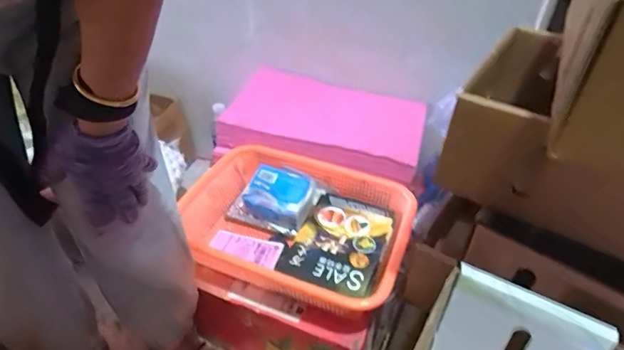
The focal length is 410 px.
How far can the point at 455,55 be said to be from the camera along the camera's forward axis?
1033mm

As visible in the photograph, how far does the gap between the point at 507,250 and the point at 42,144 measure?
0.498m

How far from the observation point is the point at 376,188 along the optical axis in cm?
76.9

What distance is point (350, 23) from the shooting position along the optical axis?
120.1 cm

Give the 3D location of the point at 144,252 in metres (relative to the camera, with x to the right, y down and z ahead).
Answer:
(-0.234, 0.108, 0.575)

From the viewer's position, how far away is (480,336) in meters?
0.391

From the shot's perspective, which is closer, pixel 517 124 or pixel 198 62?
pixel 517 124

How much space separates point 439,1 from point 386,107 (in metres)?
0.439

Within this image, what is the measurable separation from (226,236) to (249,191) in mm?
94

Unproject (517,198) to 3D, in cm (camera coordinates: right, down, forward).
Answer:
(20.8, 2.3, 41.4)

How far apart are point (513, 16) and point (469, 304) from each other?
75.6cm

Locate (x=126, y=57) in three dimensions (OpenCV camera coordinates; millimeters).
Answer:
(-152, -96, 337)

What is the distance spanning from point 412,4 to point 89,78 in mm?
1033

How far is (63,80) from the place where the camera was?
42.5 cm

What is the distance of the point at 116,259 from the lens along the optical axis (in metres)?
0.511

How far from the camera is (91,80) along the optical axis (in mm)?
367

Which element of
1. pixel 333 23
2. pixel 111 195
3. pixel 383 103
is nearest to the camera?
pixel 111 195

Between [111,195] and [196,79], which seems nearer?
[111,195]

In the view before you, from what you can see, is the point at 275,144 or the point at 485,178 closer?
the point at 485,178

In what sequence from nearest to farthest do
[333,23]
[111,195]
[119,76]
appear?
[119,76] < [111,195] < [333,23]

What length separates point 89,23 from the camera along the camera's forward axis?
1.073 ft

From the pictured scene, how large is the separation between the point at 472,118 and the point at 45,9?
1.335 feet

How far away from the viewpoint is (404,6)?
3.885ft
